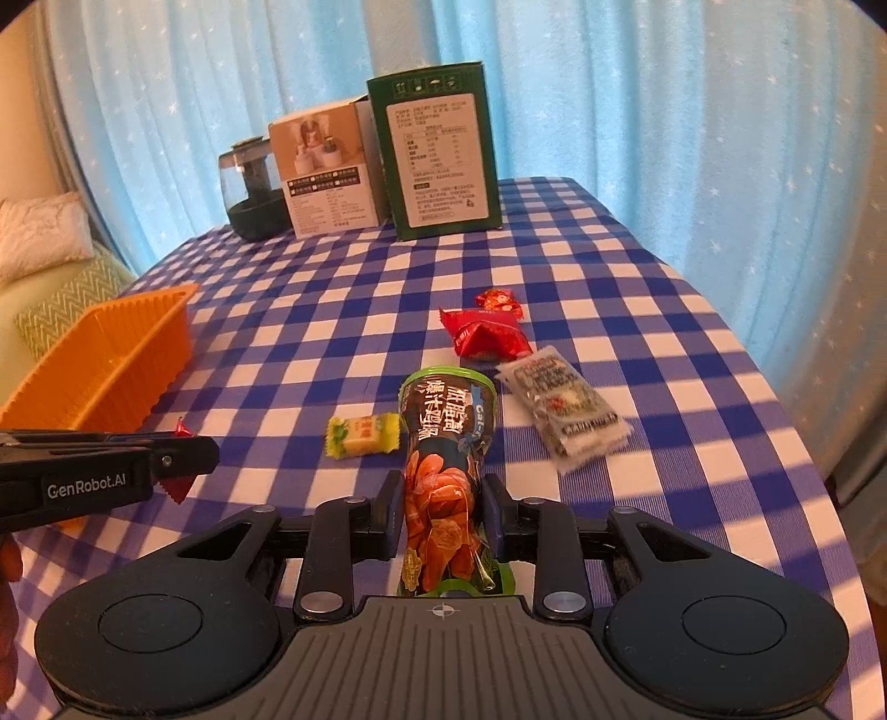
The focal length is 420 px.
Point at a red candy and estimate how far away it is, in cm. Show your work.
Location: (482, 333)
Endpoints: (450, 334), (524, 334)
Size in the image = 524 − 450 = 74 px
Actual size ≈ 5.0 cm
Distance = focal length × actual size / size in the image = 420 × 5.0 / 74 = 28.4 cm
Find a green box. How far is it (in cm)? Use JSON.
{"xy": [432, 113], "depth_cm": 37.9}
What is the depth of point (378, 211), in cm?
54.0
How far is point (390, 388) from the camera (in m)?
0.285
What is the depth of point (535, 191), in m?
0.581
